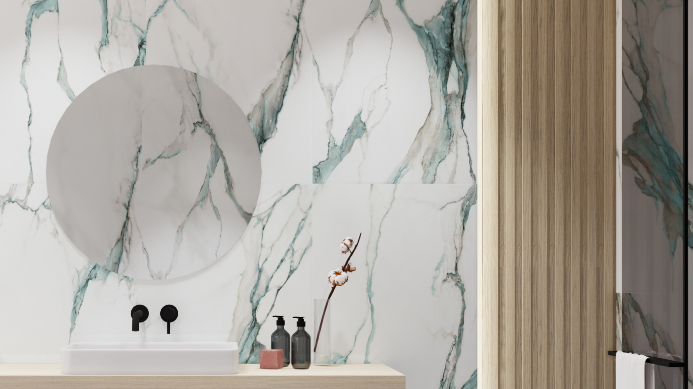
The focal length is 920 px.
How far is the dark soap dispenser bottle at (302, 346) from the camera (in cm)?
309.0
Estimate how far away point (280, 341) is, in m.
3.156
